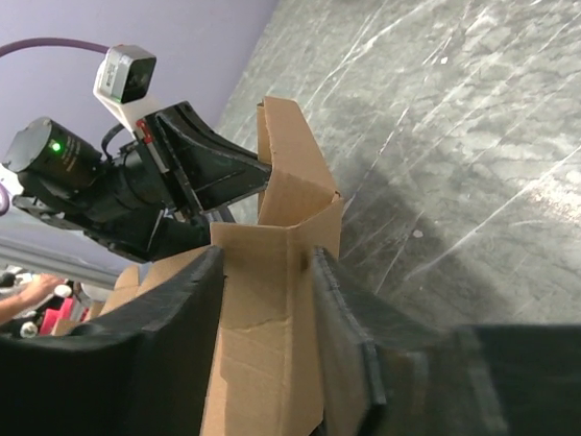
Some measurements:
How far are the surface at <71, 156> and the surface at <358, 187> from each other? 0.253 meters
How far are the surface at <257, 288> and the surface at <145, 311> from each other? 0.070 meters
How far are the surface at <440, 97> and the surface at <313, 113> from each other? 0.185 meters
Tell me the distance from the viewpoint to the surface at <358, 187>. 0.353 meters
please estimate depth for the surface at <71, 156> 0.353 meters
Which one is closer up, the surface at <145, 311> or the surface at <313, 113>? the surface at <145, 311>
The surface at <257, 288> is how far from the camera? 0.153 meters
distance from camera to the surface at <32, 104>? 0.699 meters
